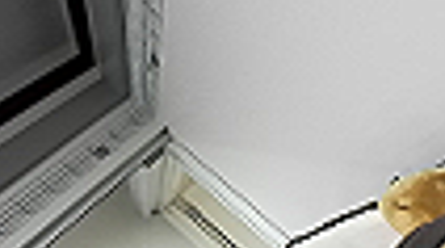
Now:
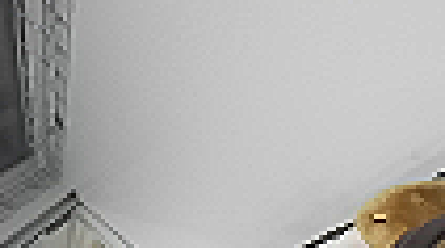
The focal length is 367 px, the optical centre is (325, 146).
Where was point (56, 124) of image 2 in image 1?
[153, 62]
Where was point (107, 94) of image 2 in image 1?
[196, 25]
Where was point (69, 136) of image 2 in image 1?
[163, 73]
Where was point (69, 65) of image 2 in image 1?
[162, 1]
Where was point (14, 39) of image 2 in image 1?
out of view
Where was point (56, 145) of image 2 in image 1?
[152, 83]
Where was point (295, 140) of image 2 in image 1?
[365, 42]
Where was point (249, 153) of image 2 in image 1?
[323, 62]
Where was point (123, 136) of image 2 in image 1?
[210, 65]
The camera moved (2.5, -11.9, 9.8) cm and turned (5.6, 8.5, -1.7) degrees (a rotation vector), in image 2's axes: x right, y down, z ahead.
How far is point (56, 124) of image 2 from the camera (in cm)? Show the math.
Match in image 1: (153, 62)
Lens distortion: small
Corrected for the turn = (153, 62) rotated by (-5.6, -8.5, 1.7) degrees = (88, 87)
Disparity in y = 87 - 124 = -37 px
Pixels from centre = 87 - 146 = -59 px
Depth = (focal length · move down - pixels from centre · move ahead) / disparity = (367 · (-11.9) - (-59) · 9.8) / (-37) = (-4367.3 - (-578.2)) / (-37) = -3789.1 / (-37) = 102.4 cm
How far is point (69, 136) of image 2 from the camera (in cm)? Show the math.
Match in image 1: (163, 73)
Lens distortion: small
Corrected for the turn = (163, 73) rotated by (-5.6, -8.5, 1.7) degrees = (98, 99)
Disparity in y = 99 - 136 = -37 px
Pixels from centre = 99 - 146 = -47 px
Depth = (focal length · move down - pixels from centre · move ahead) / disparity = (367 · (-11.9) - (-47) · 9.8) / (-37) = (-4367.3 - (-460.6)) / (-37) = -3906.7 / (-37) = 105.6 cm
